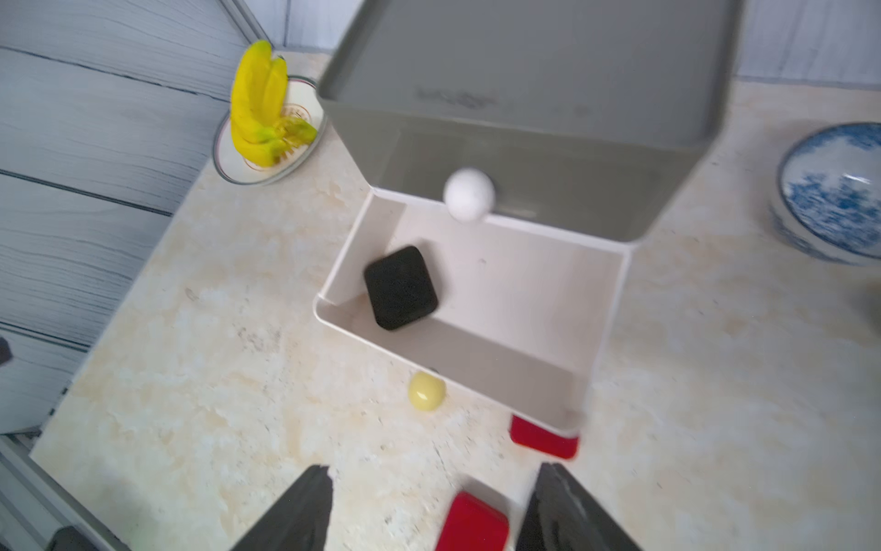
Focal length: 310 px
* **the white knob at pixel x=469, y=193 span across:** 2.9 cm
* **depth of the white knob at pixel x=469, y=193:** 17.0 cm
